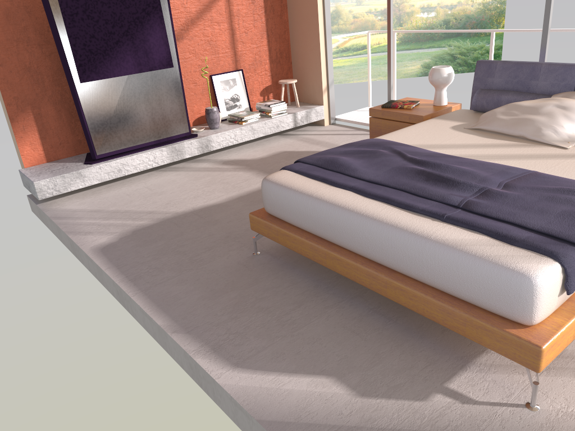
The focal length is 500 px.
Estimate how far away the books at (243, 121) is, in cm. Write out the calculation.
Edges: (228, 121), (258, 120)
Physical span ~ 36.3 cm
Span in the image = sqrt((258 - 228)**2 + (121 - 120)**2) = 30 px
Depth = focal length * physical span / span in the image = 500 * 36.3 / 30 = 605.0 cm
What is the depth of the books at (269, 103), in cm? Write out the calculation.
Edges: (255, 105), (285, 101)
Physical span ~ 36.1 cm
Span in the image = sqrt((285 - 255)**2 + (105 - 101)**2) = 30 px
Depth = focal length * physical span / span in the image = 500 * 36.1 / 30 = 601.7 cm
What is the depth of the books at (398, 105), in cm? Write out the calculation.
Edges: (383, 104), (418, 104)
Physical span ~ 33.0 cm
Span in the image = 418 - 383 = 35 px
Depth = focal length * physical span / span in the image = 500 * 33.0 / 35 = 471.4 cm
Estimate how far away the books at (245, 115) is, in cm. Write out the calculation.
Edges: (227, 117), (259, 113)
Physical span ~ 38.2 cm
Span in the image = sqrt((259 - 227)**2 + (117 - 113)**2) = 32 px
Depth = focal length * physical span / span in the image = 500 * 38.2 / 32 = 596.9 cm
